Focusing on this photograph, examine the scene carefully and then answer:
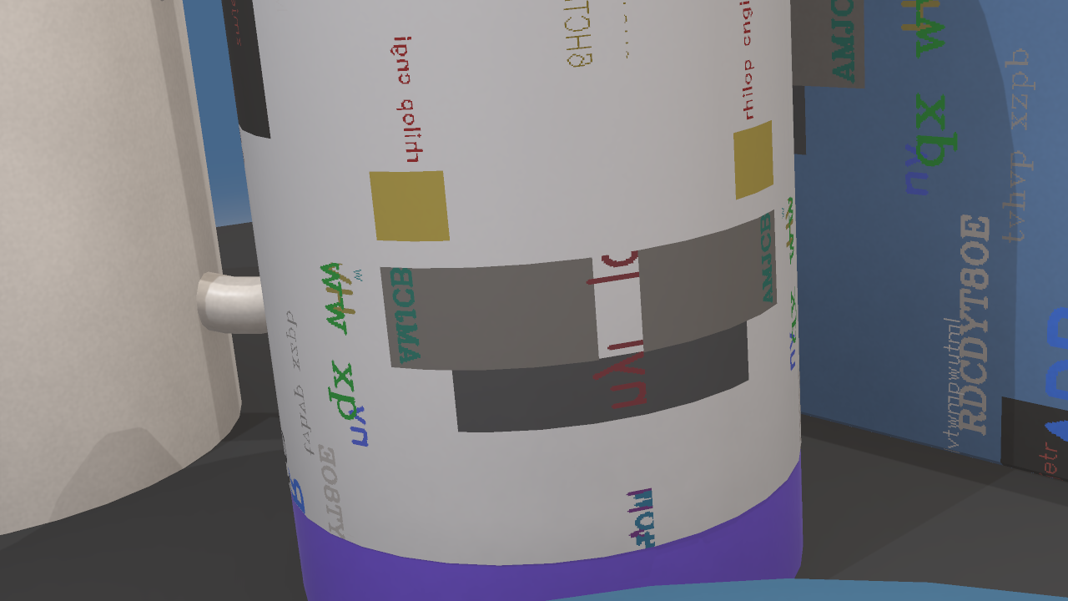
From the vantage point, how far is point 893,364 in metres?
0.21

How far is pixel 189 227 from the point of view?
229mm

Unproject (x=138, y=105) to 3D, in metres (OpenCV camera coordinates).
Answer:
(-0.062, -0.031, 0.214)

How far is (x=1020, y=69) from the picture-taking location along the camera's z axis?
18.6 cm

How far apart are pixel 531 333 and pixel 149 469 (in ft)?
0.33

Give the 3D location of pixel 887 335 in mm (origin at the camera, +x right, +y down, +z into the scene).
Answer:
(55, 5, 212)

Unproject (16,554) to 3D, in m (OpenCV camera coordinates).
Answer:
(-0.077, 0.038, 0.201)

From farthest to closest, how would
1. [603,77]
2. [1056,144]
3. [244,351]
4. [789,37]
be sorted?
1. [244,351]
2. [1056,144]
3. [789,37]
4. [603,77]

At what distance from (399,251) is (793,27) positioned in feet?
0.30

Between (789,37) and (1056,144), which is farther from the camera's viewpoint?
(1056,144)

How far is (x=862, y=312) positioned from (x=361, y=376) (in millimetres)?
95

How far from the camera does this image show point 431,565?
15.6 cm

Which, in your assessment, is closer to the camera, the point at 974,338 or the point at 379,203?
the point at 379,203

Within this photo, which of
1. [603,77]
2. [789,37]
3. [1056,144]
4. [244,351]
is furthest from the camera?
[244,351]

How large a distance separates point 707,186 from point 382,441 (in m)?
0.05

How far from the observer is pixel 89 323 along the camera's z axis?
21.0 cm

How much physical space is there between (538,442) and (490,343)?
0.01 m

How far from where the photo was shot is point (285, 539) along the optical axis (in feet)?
0.65

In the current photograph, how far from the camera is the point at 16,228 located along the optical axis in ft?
0.66

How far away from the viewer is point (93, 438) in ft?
0.70

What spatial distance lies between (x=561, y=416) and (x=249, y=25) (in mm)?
55

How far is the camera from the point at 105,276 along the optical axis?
0.21 metres

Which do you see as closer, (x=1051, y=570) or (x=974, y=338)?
(x=1051, y=570)
